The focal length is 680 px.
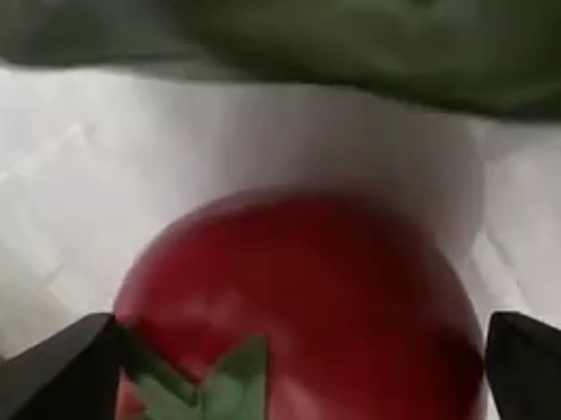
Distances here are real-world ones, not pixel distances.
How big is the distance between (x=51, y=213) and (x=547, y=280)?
0.12 m

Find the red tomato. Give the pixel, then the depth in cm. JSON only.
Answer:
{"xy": [307, 372], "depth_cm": 9.3}

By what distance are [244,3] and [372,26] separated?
0.02 metres

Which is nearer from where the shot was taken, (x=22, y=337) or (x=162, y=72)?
(x=162, y=72)

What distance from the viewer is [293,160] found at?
0.475 ft

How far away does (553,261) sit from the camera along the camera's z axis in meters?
0.14

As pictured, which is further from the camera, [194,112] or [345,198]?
[194,112]

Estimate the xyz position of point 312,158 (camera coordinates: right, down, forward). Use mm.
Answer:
(6, -11, 143)

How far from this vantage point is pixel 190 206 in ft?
0.52

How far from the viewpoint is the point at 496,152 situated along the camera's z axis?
13.3 cm

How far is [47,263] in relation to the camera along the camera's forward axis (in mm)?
180

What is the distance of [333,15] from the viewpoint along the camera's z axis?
89 millimetres

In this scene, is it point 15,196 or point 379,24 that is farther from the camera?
point 15,196

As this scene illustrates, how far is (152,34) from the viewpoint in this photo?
0.325 ft

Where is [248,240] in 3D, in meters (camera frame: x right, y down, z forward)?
(-0.005, 0.005, 0.101)

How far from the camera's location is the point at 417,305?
9.9 cm

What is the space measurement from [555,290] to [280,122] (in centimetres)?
6.7
